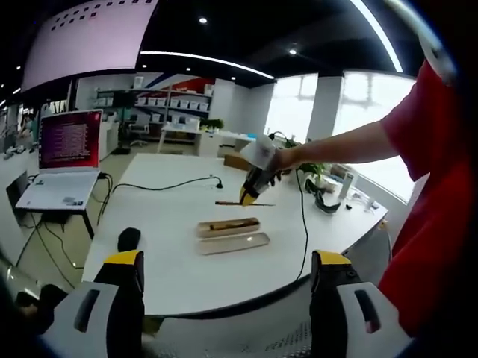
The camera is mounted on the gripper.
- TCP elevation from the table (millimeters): 269
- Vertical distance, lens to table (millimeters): 362
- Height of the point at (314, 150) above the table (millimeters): 341
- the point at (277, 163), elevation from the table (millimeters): 281
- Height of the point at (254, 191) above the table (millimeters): 192
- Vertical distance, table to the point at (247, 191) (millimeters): 182
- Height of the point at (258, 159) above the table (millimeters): 284
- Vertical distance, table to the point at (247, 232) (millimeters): 0
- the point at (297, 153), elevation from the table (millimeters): 317
